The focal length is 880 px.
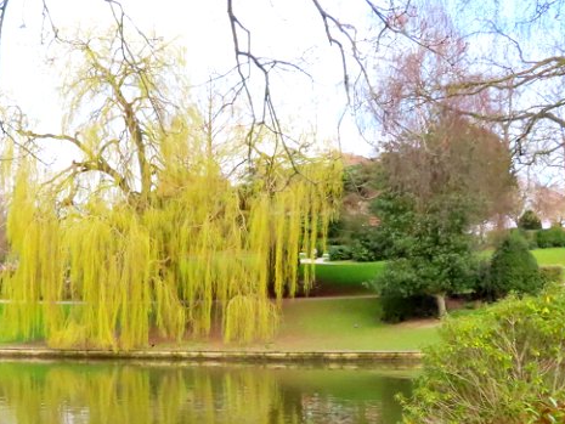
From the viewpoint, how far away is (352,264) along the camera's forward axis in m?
37.3

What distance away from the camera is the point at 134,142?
2170 cm

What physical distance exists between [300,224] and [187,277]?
3.84m

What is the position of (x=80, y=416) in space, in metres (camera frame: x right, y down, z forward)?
(-3.53, 3.58, 14.90)

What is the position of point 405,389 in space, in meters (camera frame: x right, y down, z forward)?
(2.59, 3.78, 18.84)

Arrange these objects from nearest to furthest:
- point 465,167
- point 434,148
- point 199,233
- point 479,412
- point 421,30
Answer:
point 421,30, point 479,412, point 434,148, point 465,167, point 199,233

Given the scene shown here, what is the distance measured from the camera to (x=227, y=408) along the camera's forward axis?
52.2 ft

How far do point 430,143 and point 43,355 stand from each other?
15975 millimetres

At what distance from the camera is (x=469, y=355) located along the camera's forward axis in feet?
27.5

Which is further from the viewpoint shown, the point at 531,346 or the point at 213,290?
the point at 213,290

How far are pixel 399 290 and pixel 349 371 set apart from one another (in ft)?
20.6

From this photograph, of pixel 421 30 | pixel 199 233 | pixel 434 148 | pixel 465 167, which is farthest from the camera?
pixel 199 233

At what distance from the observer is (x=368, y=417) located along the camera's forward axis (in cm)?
1480

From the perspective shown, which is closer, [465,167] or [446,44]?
[446,44]

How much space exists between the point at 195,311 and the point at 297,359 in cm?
338

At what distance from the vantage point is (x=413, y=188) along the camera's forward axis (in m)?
25.8

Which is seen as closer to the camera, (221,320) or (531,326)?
(531,326)

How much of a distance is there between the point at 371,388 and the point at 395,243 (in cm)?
1010

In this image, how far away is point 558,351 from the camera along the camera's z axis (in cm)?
791

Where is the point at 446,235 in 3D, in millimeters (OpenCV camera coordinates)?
(5017, 760, 28126)

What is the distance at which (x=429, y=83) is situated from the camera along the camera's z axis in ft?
23.3

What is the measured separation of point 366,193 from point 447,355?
22.4 metres

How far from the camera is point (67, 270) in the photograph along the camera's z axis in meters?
24.4
